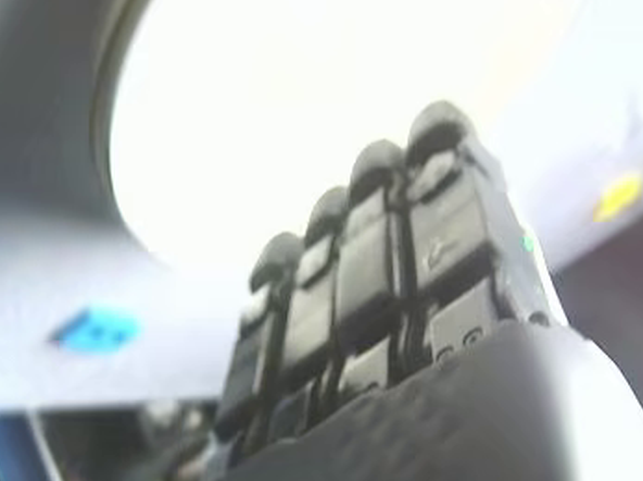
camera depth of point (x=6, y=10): 0.163 meters
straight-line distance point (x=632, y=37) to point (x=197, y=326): 0.309 meters
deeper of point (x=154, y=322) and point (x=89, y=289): point (x=154, y=322)
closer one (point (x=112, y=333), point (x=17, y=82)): point (x=17, y=82)
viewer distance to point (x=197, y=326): 0.390 meters
